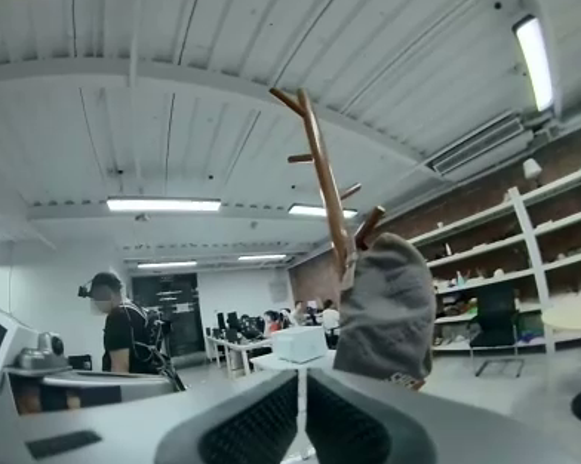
> Who is nearer to the camera, the spot at (389, 312) or the stand at (329, 186)?
the spot at (389, 312)
> what depth is the spot at pixel (224, 196) at
I need it in metres.
about 3.0 meters
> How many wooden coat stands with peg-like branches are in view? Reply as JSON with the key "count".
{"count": 1}
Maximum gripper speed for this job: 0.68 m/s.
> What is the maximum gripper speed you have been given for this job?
The maximum gripper speed is 0.68 m/s.
> For the log: distance between the spot at (389, 312) and the spot at pixel (120, 266) (metres)?
about 5.1 meters
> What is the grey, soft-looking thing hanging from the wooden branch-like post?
A piece of grey fabric
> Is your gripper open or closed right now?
The gripper looks closed, with its two fingers together.
